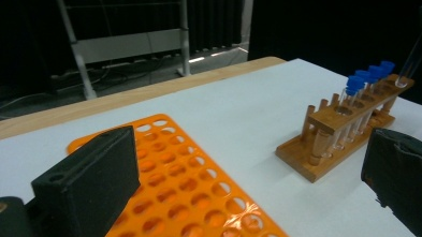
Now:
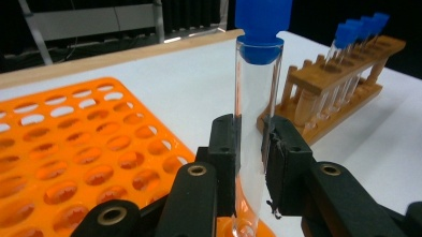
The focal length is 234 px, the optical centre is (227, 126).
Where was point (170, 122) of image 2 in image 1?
[208, 150]
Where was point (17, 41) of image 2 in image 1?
[61, 63]
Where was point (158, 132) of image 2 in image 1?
[205, 162]
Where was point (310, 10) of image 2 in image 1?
[330, 35]
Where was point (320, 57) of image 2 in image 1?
[335, 96]
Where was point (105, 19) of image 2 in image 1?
[138, 44]
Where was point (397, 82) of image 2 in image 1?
[411, 111]
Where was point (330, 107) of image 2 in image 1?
[344, 138]
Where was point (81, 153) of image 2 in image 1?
[151, 178]
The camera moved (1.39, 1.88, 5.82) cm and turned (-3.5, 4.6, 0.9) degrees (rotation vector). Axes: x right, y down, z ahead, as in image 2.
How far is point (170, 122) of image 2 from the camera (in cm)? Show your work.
Match in image 1: (208, 150)
Lens distortion: small
Without the rotation = (208, 150) rotated by (3.5, -4.6, -0.9) degrees = (189, 136)
Parallax in x = 189 − 170 = 19 px
Pixels from centre = 189 − 227 = -38 px
Depth = (focal length × move right − pixels from centre × move ahead) / parallax = (234 × 1.39 − (-38) × 5.82) / 19 = (325.26 − (-221.16)) / 19 = 546.42 / 19 = 28.8 cm
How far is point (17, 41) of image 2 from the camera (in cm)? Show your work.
Match in image 1: (61, 63)
Lens distortion: small
Without the rotation = (61, 63) rotated by (3.5, -4.6, -0.9) degrees = (26, 46)
Parallax in x = 26 − 17 = 9 px, too small to triangulate
Estimated depth ≈ 165.2 cm
